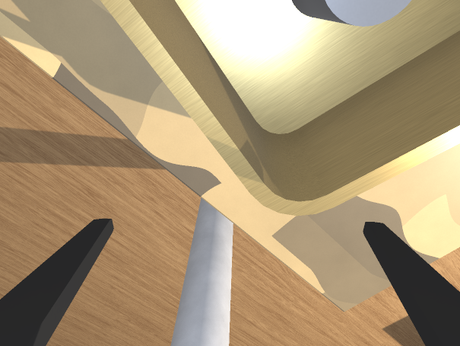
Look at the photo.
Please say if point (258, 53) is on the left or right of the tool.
right

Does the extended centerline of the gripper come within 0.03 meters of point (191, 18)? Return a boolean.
false

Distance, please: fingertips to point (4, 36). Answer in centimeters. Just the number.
17.7

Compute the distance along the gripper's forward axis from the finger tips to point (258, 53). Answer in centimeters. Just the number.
9.4

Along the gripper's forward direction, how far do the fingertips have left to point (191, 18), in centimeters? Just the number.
9.4

